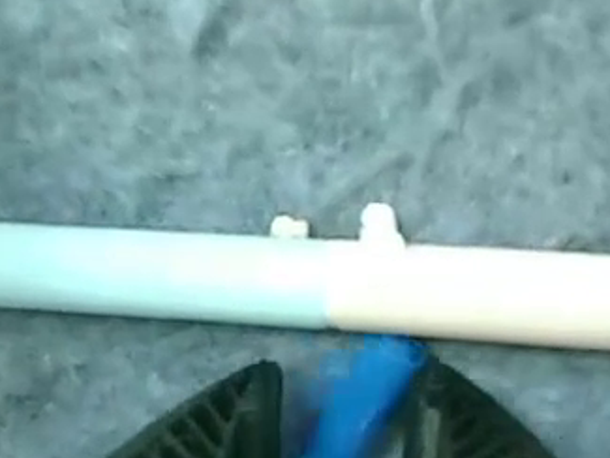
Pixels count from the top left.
Q1. How far does the camera sit from the blue pen @ <357, 415>? A rough figure will do.
A1. about 12cm

Q2. How far does the camera sit from the pastel pen @ <376, 288>? A rough figure will do.
A2. about 11cm

Q3. How far does the camera sit from the spot at <194, 220>? A rough figure will do.
A3. about 12cm

Q4. How far does the camera sit from the spot at <61, 121>? A rough figure will do.
A4. about 13cm

Q5. How far does the camera sit from the spot at <584, 293>? A rough figure will do.
A5. about 11cm

Q6. How far does the camera sit from the spot at <72, 147>? A rough figure will do.
A6. about 13cm

